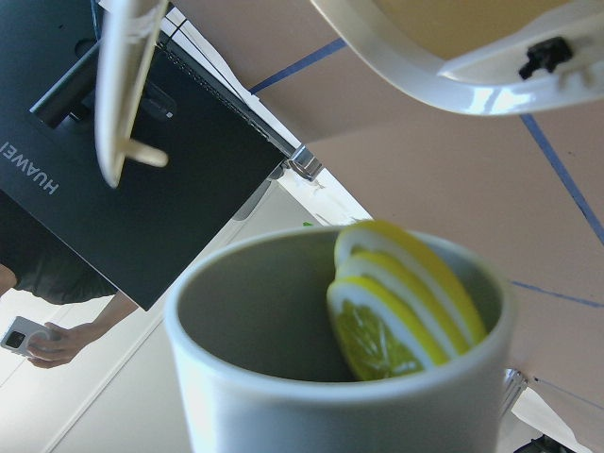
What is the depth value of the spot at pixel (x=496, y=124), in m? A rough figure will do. approximately 0.36 m
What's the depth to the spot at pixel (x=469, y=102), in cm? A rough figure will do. approximately 15 cm
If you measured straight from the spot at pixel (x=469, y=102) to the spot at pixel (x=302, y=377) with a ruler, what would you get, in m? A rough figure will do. approximately 0.11 m
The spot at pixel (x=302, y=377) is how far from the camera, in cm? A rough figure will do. approximately 15 cm
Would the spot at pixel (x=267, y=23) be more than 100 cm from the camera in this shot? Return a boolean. false
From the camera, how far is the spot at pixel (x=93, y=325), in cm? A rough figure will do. approximately 110 cm
